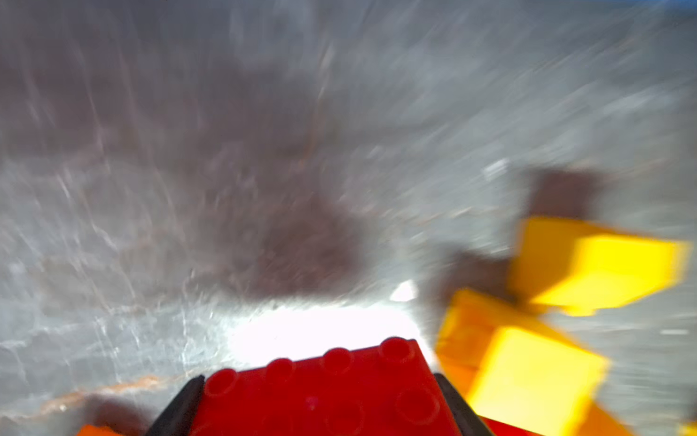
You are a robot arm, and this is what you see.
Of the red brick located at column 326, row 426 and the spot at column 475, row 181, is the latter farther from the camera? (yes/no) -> yes
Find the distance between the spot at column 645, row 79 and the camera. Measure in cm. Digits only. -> 13.7
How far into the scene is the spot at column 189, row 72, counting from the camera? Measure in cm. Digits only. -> 11.1
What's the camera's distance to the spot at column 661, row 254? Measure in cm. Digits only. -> 11.5
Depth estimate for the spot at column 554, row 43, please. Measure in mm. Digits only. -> 129
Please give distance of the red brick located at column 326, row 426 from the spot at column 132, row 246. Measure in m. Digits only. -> 0.100
